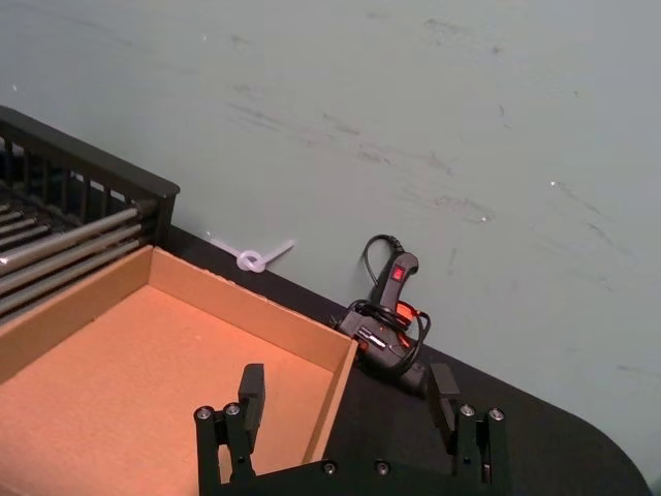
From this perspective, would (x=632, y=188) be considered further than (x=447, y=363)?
No

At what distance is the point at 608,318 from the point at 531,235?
0.107 metres

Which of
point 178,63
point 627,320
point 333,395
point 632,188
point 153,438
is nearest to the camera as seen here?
point 153,438

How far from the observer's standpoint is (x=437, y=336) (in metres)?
0.427

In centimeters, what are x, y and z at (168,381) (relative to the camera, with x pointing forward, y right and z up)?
(28.6, -11.6, -9.0)

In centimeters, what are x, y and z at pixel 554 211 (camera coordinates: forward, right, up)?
(34.9, 19.1, 3.7)

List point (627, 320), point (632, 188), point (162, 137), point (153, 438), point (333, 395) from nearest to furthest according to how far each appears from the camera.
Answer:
point (153, 438) → point (333, 395) → point (632, 188) → point (627, 320) → point (162, 137)

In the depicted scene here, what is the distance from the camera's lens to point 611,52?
297 millimetres

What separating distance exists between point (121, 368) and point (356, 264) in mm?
232

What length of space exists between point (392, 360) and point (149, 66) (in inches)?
14.89

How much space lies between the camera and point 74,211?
1.278 feet

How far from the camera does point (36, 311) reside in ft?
0.825

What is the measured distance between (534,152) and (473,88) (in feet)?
0.241

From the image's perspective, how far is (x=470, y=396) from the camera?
1.266 ft

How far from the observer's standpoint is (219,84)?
39.8 centimetres

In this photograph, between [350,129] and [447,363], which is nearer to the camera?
[350,129]

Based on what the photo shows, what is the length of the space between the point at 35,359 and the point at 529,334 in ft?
1.344

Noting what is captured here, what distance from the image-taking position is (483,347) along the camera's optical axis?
0.416 metres

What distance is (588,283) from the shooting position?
36.2 cm

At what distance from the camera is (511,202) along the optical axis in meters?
0.356

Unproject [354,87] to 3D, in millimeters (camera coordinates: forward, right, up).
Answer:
(359, 19, 148)

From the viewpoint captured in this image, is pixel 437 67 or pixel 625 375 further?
pixel 625 375
